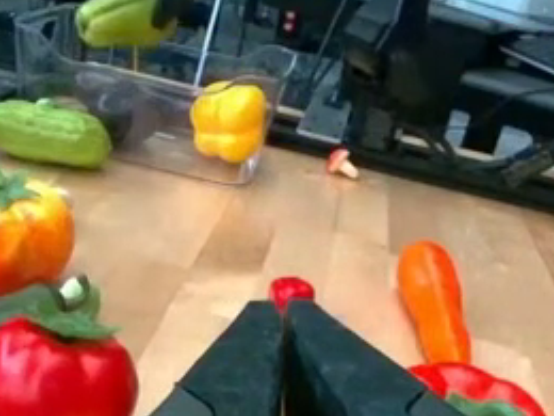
Q1. Give me the width of the yellow pepper at [233, 103], please. Give it in cm. Roughly is fine.
A1. 7

Q2. If you measured from the camera, would the carrot or the red tomato at [52, 387] be closer?
A2. red tomato

Q3. Need depth of the yellow pepper at [233, 103] from the camera. Give it in cm. Roughly is fine.
A3. 62

